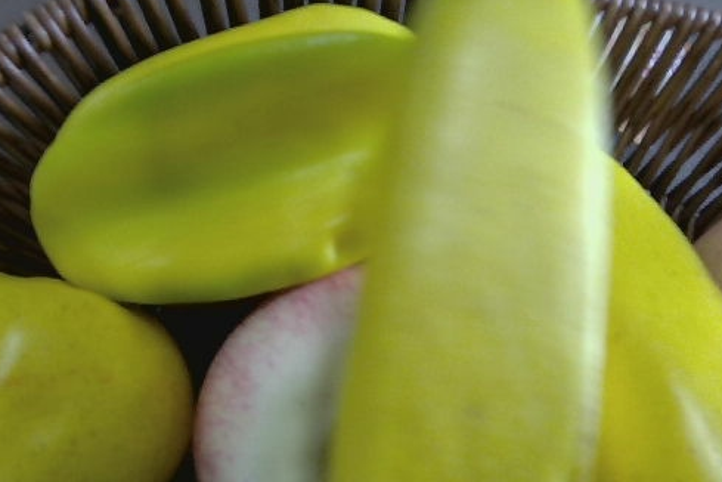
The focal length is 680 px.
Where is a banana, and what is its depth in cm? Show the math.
Position in the image: (462, 457)
Edges: (358, 330), (603, 358)
Apparent size = sqrt((603 - 358)^2 + (358 - 330)^2) = 247 px
Real size ≈ 4.2 cm
Depth = focal length * real size / apparent size = 680 * 4.2 / 247 = 11.6 cm
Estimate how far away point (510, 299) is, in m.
0.113
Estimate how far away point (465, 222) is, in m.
0.115
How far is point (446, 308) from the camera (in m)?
0.115
